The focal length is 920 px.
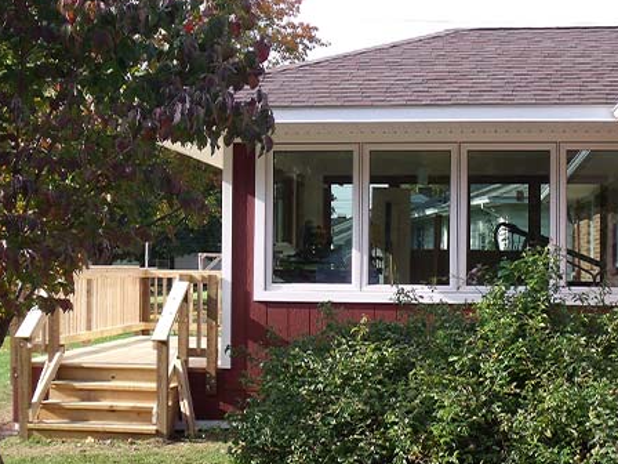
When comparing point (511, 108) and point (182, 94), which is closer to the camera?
point (182, 94)

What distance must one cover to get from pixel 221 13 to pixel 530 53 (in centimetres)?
483

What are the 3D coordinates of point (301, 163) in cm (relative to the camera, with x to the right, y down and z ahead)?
(-7, -64, 864)

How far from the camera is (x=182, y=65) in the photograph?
523 cm

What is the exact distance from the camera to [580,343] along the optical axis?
514cm

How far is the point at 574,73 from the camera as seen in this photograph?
27.6ft

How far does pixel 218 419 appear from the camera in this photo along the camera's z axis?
894 centimetres

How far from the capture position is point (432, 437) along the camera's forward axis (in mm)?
4986

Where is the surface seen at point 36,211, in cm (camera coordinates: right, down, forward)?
(-153, -11, 519)

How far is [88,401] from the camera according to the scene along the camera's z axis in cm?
893

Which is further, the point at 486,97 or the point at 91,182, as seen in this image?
the point at 486,97

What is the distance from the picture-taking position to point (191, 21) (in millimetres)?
5320

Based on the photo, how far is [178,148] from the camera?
10.2m

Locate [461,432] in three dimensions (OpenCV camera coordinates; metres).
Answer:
(0.81, 1.07, 4.87)

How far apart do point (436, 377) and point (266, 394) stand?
1.15 meters

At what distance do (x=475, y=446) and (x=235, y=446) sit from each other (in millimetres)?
1468

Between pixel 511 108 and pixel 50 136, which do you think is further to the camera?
pixel 511 108

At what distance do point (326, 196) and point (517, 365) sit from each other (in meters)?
3.69

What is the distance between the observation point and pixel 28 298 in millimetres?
5397

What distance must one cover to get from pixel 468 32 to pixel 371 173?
9.76ft

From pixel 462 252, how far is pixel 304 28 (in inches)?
608
